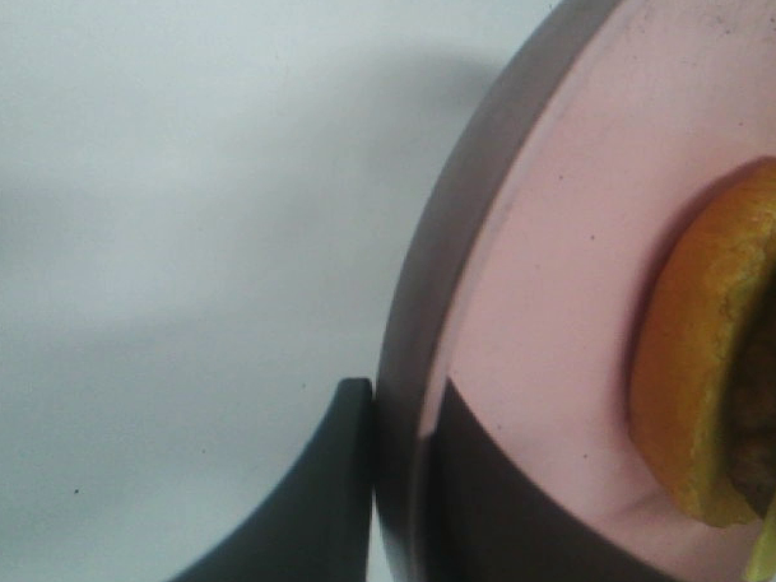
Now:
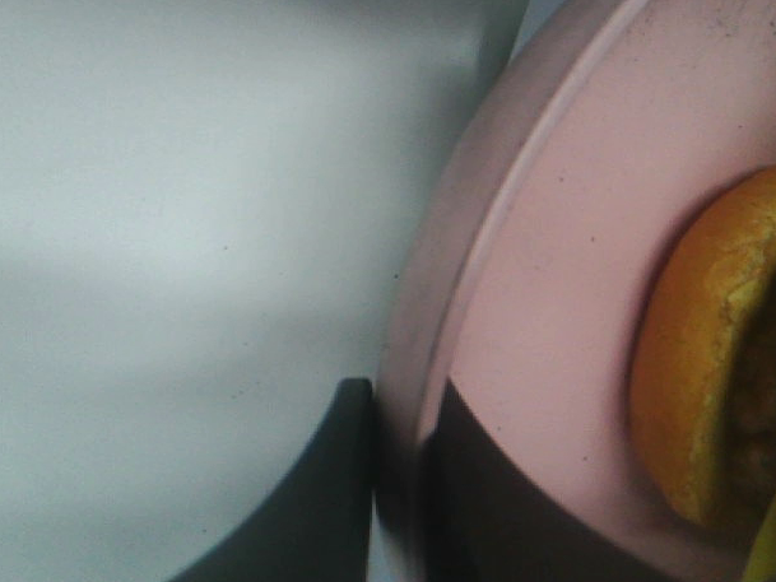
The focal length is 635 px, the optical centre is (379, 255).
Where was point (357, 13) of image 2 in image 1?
out of view
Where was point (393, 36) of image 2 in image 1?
out of view
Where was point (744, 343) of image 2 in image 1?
moved
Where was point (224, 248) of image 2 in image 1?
out of view
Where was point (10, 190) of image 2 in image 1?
out of view
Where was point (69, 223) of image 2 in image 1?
out of view
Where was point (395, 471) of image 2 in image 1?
on the gripper
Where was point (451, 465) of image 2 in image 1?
on the gripper
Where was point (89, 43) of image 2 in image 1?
out of view
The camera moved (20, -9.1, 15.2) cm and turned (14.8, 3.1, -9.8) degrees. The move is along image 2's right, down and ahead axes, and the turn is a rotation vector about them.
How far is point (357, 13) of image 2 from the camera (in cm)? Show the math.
Match in image 1: out of view, so can't triangulate
Depth by eye ≈ 20.9 cm
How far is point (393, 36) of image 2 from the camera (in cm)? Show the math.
Match in image 1: out of view, so can't triangulate
Depth by eye ≈ 21.9 cm
